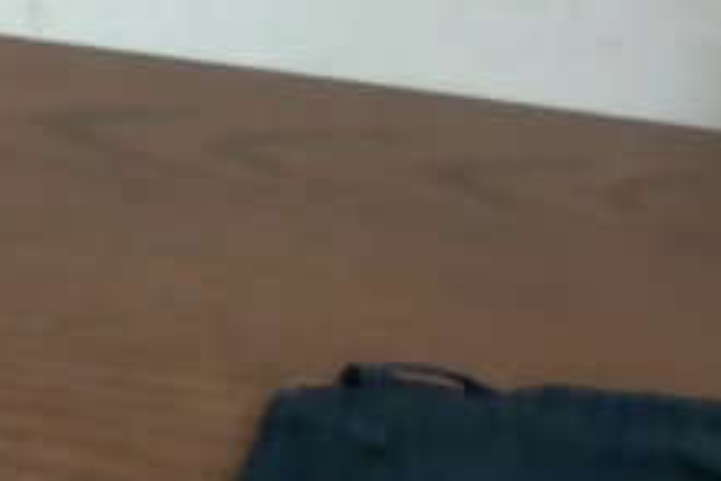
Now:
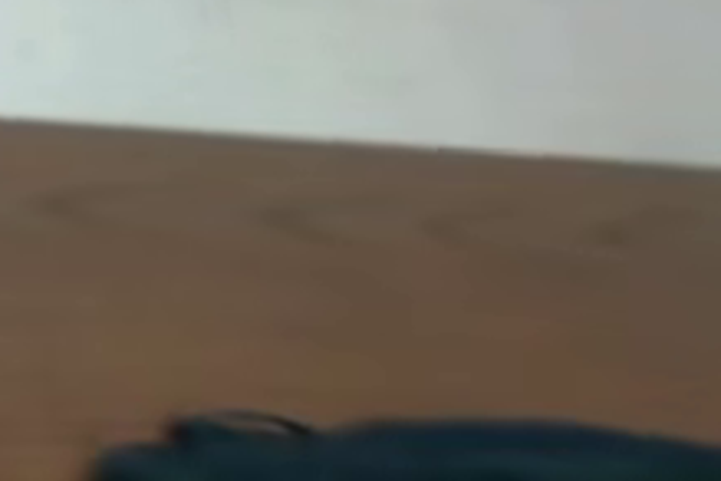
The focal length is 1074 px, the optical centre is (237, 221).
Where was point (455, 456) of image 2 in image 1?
[640, 431]
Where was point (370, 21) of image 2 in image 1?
out of view
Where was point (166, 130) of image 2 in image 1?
[341, 80]
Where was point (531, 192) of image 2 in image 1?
[720, 169]
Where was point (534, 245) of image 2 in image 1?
out of view
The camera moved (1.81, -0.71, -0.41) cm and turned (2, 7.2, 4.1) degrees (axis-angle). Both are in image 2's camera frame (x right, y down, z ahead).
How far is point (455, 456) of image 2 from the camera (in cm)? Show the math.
Match in image 1: (640, 431)
Lens distortion: small
Without the rotation = (640, 431) rotated by (-2, -7.2, -4.1) degrees = (509, 438)
Shift in x = 509 - 455 = 54 px
Pixels from centre = 509 - 237 = 272 px
Depth = (focal length · move right - pixels from centre · move ahead) / shift = (1074 · 1.81 - 272 · (-0.41)) / 54 = (1943.94 - (-111.52)) / 54 = 2055.46 / 54 = 38.1 cm
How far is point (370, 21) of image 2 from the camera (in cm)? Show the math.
Match in image 1: out of view, so can't triangulate
Estimated depth ≈ 60.9 cm
